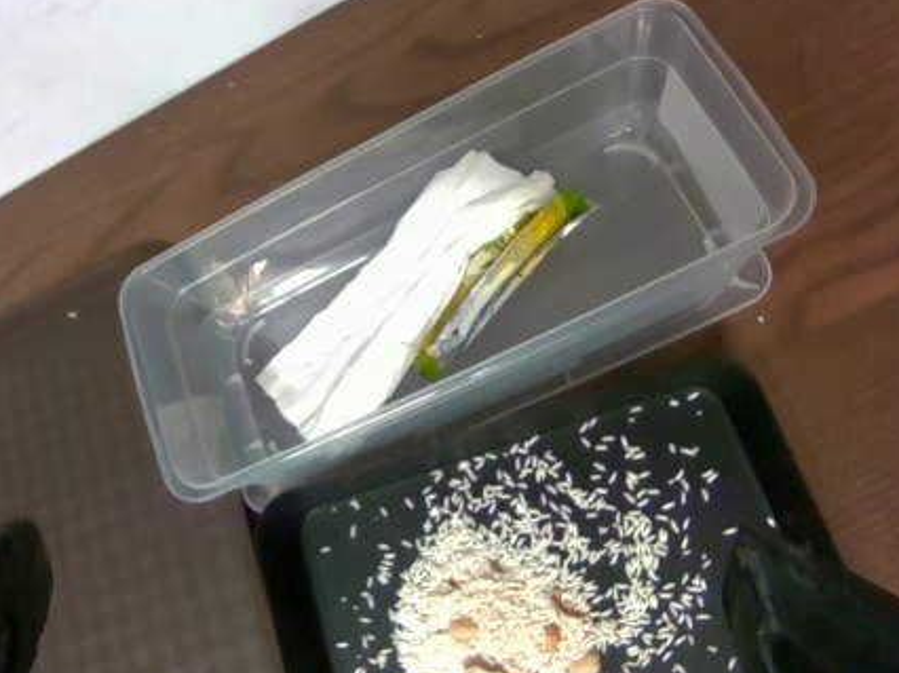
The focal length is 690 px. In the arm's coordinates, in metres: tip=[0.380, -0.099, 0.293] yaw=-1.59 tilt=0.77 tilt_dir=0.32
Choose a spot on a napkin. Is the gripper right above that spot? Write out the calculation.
Napkin: at (385, 300)
Spot straight below the gripper: (546, 547)
Error right in the picture ≈ -0.084 m
Error up in the picture ≈ 0.139 m
Picture right, in the arm's axes = (cos(yaw), sin(yaw)) = (cos(-1.59), sin(-1.59)) = (-0.019, -1.000)
Picture up, in the arm's axes = (-sin(yaw), cos(yaw)) = (1.000, -0.019)
Move = error right × picture right + error up × picture up = -0.084 × (-0.019, -1.000) + 0.139 × (1.000, -0.019) = (0.141, 0.081) m
Target = tip + move = (0.380, -0.099) + (0.141, 0.081) = (0.521, -0.018) m
Length of the move = √(0.141² + 0.081²) = 0.163 m
Lined up (within 0.02 m)? 0.163 ≥ 0.02, so no
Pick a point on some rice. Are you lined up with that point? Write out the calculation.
Rice: at (530, 600)
Spot straight below the gripper: (546, 547)
Error right in the picture ≈ -0.009 m
Error up in the picture ≈ -0.026 m
Picture right, in the arm's axes = (cos(yaw), sin(yaw)) = (cos(-1.59), sin(-1.59)) = (-0.019, -1.000)
Picture up, in the arm's axes = (-sin(yaw), cos(yaw)) = (1.000, -0.019)
Move = error right × picture right + error up × picture up = -0.009 × (-0.019, -1.000) + (-0.026) × (1.000, -0.019) = (-0.026, 0.009) m
Target = tip + move = (0.380, -0.099) + (-0.026, 0.009) = (0.354, -0.090) m
Length of the move = √((-0.026)² + 0.009²) = 0.028 m
Lined up (within 0.02 m)? 0.028 ≥ 0.02, so no
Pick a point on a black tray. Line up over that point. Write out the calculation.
Black tray: at (340, 585)
Spot straight below the gripper: (546, 547)
Error right in the picture ≈ -0.117 m
Error up in the picture ≈ -0.022 m
Picture right, in the arm's axes = (cos(yaw), sin(yaw)) = (cos(-1.59), sin(-1.59)) = (-0.019, -1.000)
Picture up, in the arm's axes = (-sin(yaw), cos(yaw)) = (1.000, -0.019)
Move = error right × picture right + error up × picture up = -0.117 × (-0.019, -1.000) + (-0.022) × (1.000, -0.019) = (-0.020, 0.117) m
Target = tip + move = (0.380, -0.099) + (-0.020, 0.117) = (0.360, 0.018) m
Length of the move = √((-0.020)² + 0.117²) = 0.119 m
Lined up before the move (within 0.02 m)? 0.119 ≥ 0.02, so no
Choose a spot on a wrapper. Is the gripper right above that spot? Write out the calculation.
Wrapper: at (507, 271)
Spot straight below the gripper: (546, 547)
Error right in the picture ≈ -0.011 m
Error up in the picture ≈ 0.149 m
Picture right, in the arm's axes = (cos(yaw), sin(yaw)) = (cos(-1.59), sin(-1.59)) = (-0.019, -1.000)
Picture up, in the arm's axes = (-sin(yaw), cos(yaw)) = (1.000, -0.019)
Move = error right × picture right + error up × picture up = -0.011 × (-0.019, -1.000) + 0.149 × (1.000, -0.019) = (0.149, 0.008) m
Target = tip + move = (0.380, -0.099) + (0.149, 0.008) = (0.529, -0.091) m
Length of the move = √(0.149² + 0.008²) = 0.149 m
Lined up (within 0.02 m)? 0.149 ≥ 0.02, so no
